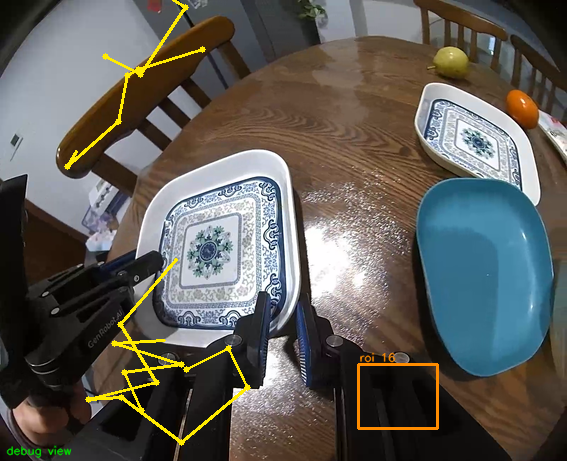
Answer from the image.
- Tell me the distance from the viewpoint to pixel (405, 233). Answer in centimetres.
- 13.1 cm.
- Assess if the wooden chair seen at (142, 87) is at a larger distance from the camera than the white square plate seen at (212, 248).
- Yes.
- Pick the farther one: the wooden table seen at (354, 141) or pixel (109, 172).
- Pixel (109, 172).
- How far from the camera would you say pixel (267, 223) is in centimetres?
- 15.3 cm.
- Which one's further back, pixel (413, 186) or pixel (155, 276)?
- Pixel (155, 276).
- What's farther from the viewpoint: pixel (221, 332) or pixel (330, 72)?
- Pixel (330, 72).
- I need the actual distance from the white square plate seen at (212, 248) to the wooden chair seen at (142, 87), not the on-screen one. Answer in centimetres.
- 35.2 cm.
